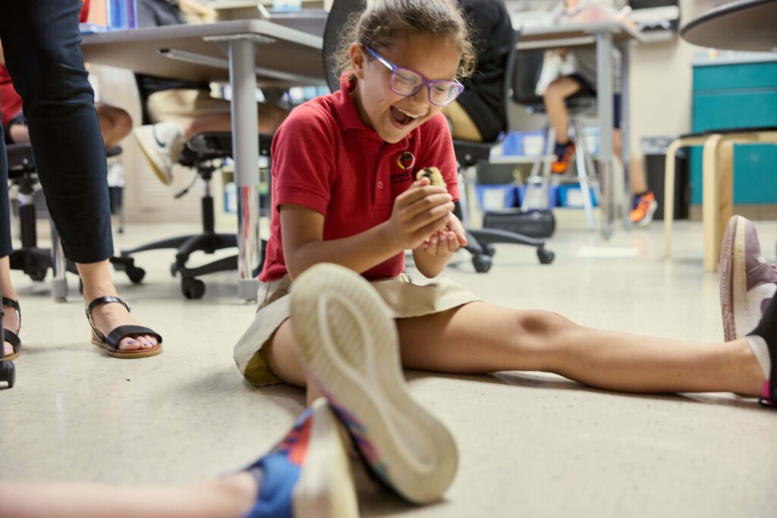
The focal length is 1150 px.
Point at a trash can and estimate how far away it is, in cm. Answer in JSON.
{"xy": [658, 174], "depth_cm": 486.9}
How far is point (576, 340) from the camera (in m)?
1.363
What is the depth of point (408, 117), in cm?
138.2
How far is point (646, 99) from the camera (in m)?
4.975
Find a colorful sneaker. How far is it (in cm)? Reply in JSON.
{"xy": [369, 381], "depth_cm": 104.0}
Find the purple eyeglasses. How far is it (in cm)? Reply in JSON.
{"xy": [418, 82], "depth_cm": 133.1}
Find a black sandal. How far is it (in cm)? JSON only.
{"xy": [121, 333], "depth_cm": 162.1}
